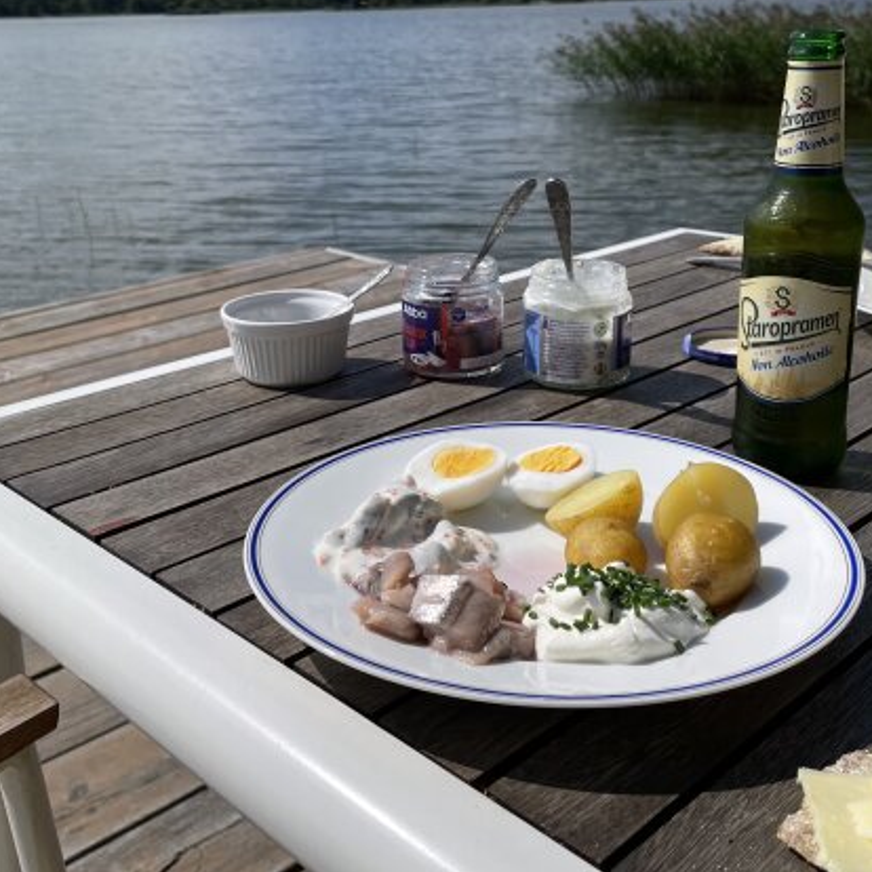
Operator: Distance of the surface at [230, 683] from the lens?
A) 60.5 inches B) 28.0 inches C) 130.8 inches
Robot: B
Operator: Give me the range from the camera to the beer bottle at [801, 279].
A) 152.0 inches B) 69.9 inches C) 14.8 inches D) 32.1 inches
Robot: D
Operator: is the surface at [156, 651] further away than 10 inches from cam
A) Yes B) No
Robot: A
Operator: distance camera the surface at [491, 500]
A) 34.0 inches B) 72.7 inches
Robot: A
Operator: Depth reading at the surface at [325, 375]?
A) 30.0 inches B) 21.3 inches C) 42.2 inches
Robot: C
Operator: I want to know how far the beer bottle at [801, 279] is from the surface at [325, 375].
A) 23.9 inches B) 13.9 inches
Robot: B
